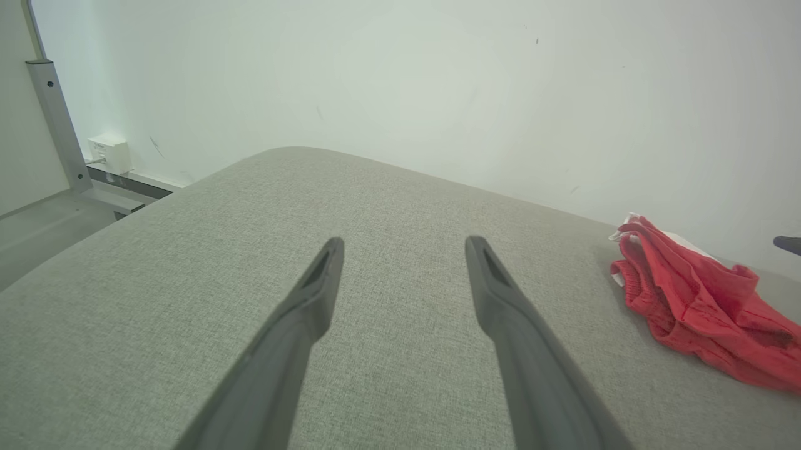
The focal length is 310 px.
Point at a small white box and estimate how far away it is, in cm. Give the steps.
Location: (107, 145)
Edge pixels: (105, 133), (115, 173)
Apparent size = √((115 − 105)² + (173 − 133)²) = 41 px
True size ≈ 11.4 cm
Depth = focal length × true size ÷ apparent size = 310 × 11.4 ÷ 41 = 86.2 cm
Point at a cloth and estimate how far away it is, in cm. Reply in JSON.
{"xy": [708, 314], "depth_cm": 24.3}
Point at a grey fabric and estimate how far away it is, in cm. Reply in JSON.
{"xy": [132, 319], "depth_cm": 21.0}
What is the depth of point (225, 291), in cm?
24.0
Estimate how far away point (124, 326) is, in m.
0.206
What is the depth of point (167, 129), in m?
0.773
